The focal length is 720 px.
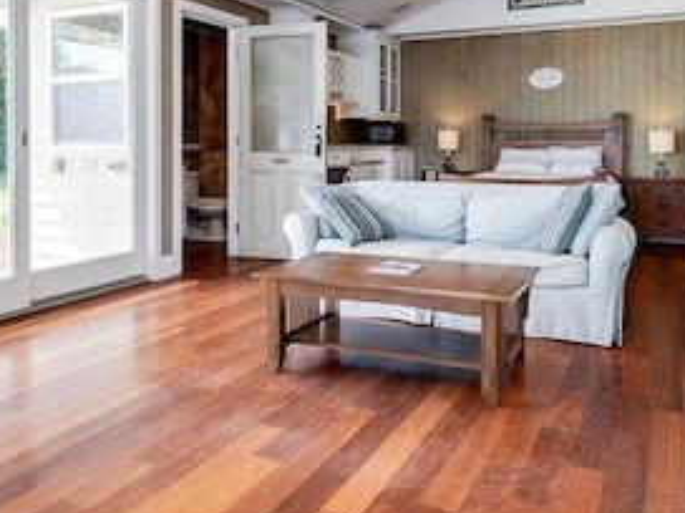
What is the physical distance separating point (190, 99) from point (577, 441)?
638 centimetres

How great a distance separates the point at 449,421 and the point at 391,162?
17.9 ft

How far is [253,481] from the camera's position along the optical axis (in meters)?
2.37

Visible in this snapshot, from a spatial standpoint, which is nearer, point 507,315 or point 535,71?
point 507,315

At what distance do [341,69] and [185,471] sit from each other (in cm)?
580

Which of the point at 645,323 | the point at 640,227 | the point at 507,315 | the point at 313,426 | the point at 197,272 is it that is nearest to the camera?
the point at 313,426

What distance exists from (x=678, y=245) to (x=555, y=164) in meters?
1.50

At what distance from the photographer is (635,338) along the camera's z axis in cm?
409

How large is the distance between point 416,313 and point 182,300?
173 centimetres

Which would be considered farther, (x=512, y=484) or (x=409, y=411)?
(x=409, y=411)

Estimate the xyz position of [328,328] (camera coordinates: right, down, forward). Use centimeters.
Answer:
(-7, 34, 368)

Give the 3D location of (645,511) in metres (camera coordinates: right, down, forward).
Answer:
(0.87, 0.72, 2.19)

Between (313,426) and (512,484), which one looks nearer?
(512,484)

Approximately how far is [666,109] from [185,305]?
18.6ft

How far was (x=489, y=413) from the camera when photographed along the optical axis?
294 centimetres

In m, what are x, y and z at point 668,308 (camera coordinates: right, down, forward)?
(2.15, 0.32, 4.86)

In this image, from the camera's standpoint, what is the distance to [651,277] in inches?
235

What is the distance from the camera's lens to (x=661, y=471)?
2.44 m

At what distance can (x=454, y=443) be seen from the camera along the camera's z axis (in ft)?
8.73

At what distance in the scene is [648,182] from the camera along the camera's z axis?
7457mm

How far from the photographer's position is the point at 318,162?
249 inches

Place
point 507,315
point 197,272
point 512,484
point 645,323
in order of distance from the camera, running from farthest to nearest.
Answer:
1. point 197,272
2. point 645,323
3. point 507,315
4. point 512,484

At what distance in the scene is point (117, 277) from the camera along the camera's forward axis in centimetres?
531
